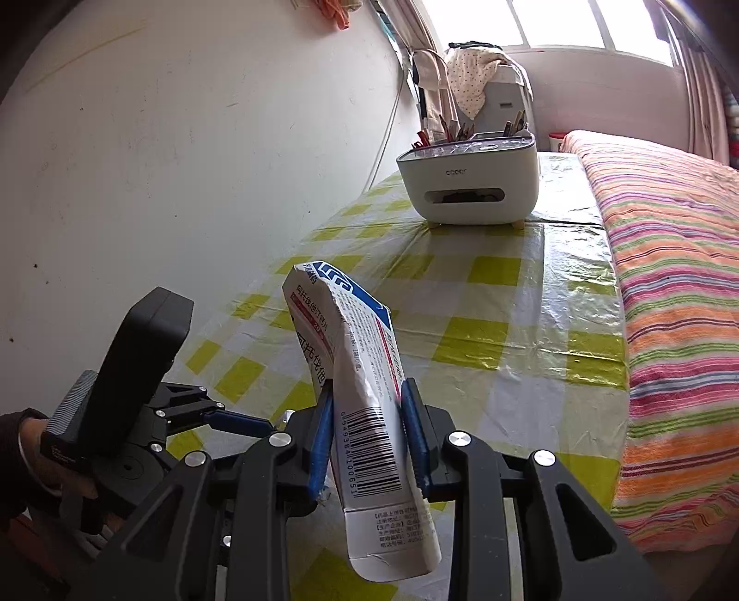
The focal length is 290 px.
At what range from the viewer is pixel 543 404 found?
0.544ft

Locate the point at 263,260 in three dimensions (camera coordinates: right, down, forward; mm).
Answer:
(-296, -150, 742)

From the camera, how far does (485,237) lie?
0.355 m

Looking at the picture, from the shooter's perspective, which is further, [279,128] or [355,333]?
[279,128]

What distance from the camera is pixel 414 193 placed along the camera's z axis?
1.256ft

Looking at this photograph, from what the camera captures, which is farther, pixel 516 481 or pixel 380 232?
pixel 380 232

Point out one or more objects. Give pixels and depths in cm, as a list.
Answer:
- white desktop organiser box [469,185]: 32.3 cm

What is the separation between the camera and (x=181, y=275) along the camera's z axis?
0.560 metres

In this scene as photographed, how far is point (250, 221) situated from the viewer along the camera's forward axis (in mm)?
687

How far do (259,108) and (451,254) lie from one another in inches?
28.28

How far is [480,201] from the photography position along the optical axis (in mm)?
335

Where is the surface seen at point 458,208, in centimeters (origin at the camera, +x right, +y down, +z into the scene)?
(12.3, -14.6, 35.8)

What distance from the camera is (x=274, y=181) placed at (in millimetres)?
719

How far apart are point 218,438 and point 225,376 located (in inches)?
3.60

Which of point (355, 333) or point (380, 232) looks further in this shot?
point (380, 232)

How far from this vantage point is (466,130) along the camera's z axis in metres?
0.380

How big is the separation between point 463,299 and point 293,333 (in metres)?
0.196

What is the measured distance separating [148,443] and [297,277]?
13.1cm
